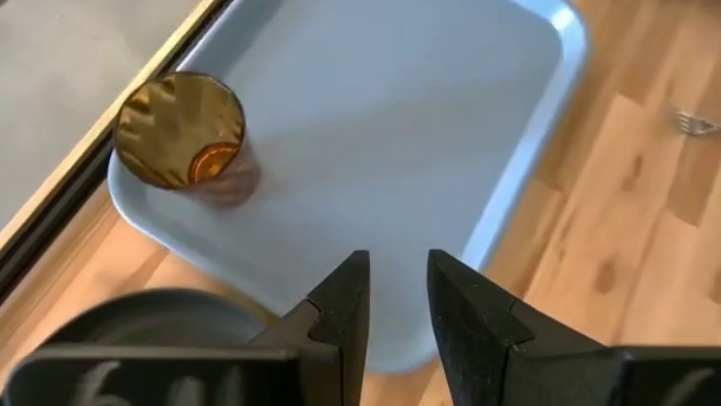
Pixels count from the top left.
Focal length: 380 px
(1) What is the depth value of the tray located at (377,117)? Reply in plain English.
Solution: The camera is 40.1cm from the tray located at (377,117).
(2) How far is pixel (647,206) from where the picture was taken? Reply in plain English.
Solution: 39.5cm or so.
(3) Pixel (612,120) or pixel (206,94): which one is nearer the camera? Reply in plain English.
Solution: Pixel (206,94) is the nearer one.
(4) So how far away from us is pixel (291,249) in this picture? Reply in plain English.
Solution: Depth: 36.3cm.
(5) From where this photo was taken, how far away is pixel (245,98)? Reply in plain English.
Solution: Pixel (245,98) sits about 39.8cm away.
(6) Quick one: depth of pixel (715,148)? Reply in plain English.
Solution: It's roughly 41.7cm from the lens.
